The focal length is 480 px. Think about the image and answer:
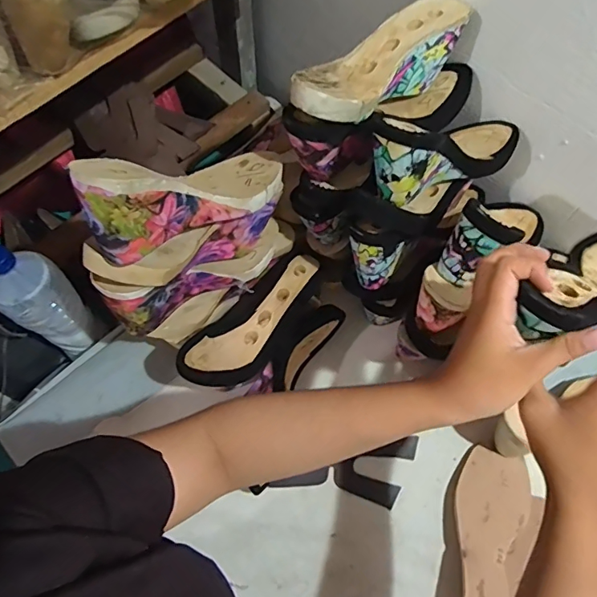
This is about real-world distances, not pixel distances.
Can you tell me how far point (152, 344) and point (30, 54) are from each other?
0.38 metres

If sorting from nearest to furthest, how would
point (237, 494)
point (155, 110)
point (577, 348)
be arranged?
point (577, 348) < point (237, 494) < point (155, 110)

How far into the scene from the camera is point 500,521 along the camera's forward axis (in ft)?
1.87

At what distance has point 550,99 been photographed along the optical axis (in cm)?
52.5

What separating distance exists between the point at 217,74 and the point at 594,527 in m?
0.85

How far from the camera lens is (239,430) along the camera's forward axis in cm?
37.1

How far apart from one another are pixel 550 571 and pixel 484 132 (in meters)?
0.46

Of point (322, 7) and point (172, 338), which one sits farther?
point (322, 7)

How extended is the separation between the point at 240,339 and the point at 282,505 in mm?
216

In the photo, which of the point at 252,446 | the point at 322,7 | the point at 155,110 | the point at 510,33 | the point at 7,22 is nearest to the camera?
the point at 252,446

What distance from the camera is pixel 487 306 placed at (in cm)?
33.0

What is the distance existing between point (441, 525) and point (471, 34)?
584 millimetres

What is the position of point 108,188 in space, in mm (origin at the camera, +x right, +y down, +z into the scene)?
(-143, -83, 358)

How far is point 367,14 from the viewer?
0.63m

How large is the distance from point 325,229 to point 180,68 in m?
0.47

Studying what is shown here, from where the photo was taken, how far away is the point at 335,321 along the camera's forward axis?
24.89 inches

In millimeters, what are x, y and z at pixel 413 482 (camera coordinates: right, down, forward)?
(148, 238, 614)

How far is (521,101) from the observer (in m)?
0.55

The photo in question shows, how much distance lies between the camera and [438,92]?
569mm

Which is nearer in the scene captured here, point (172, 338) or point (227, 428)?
point (227, 428)

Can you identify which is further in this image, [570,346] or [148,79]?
[148,79]

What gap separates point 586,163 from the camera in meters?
0.54

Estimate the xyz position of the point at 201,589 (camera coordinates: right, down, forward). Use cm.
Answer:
(-6.2, 18.6, 30.3)
